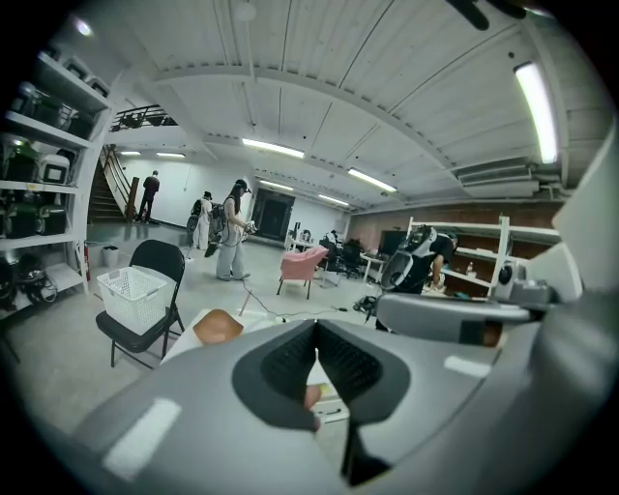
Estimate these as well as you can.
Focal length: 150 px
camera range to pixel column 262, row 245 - 570 cm
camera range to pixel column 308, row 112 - 179 cm
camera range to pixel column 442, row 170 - 209 cm
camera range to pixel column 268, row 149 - 277 cm
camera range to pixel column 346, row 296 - 274 cm
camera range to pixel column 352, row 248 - 456 cm
